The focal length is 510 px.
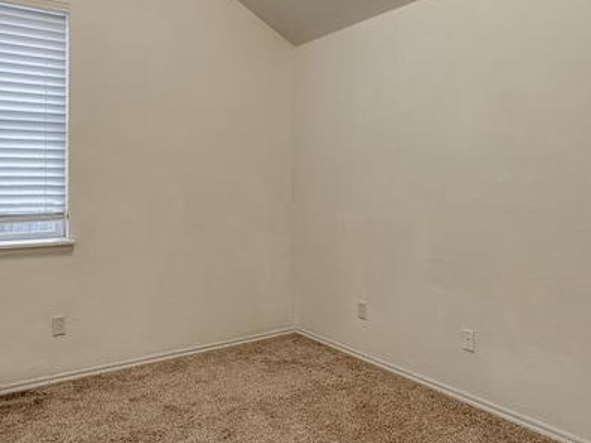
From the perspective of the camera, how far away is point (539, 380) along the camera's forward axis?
2495mm

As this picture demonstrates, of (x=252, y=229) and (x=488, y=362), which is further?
(x=252, y=229)

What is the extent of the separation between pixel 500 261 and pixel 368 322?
1.01m

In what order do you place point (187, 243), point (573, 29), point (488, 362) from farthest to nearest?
point (187, 243), point (488, 362), point (573, 29)

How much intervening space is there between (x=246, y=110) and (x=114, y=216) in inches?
47.6

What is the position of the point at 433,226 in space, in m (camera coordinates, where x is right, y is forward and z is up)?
(0.76, 2.92, -0.02)

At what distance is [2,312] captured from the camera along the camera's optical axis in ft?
8.73

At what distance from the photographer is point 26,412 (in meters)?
2.47

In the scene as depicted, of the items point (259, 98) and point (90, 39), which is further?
point (259, 98)

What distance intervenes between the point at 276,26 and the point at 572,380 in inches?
110

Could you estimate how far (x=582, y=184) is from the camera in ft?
7.52

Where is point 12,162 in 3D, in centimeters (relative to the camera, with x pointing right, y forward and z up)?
(-156, 268, 33)

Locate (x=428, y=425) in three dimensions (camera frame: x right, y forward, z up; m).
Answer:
(0.61, 2.51, -0.95)

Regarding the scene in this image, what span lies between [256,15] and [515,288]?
2446 millimetres

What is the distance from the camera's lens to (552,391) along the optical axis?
2.44 meters

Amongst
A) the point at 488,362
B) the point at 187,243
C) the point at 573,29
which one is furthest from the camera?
the point at 187,243

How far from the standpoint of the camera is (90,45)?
9.36 ft

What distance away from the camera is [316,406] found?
8.77 feet

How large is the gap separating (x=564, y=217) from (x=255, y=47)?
2.29 m

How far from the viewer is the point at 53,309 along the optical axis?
2.83 metres

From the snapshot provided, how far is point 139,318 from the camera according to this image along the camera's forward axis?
3174 millimetres

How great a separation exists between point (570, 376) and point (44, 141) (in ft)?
9.47

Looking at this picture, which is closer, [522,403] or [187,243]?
[522,403]
